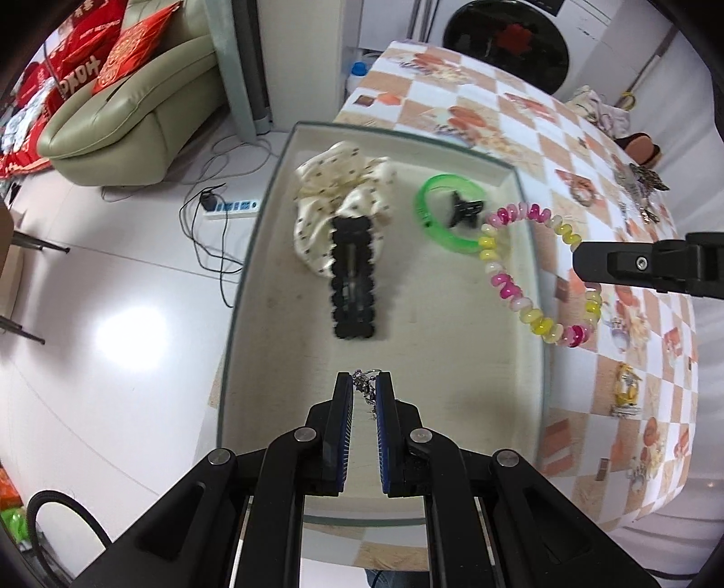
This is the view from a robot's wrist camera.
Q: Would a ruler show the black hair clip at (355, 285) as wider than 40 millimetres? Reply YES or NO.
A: NO.
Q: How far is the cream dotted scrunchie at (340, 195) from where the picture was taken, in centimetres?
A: 18.7 centimetres.
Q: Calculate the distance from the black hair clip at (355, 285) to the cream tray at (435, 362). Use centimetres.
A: 7.6 centimetres.
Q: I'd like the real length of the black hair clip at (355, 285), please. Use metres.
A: 0.081 metres.
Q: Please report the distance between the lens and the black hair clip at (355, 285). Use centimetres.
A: 18.5 centimetres.
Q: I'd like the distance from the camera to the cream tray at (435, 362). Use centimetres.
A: 18.9 centimetres.
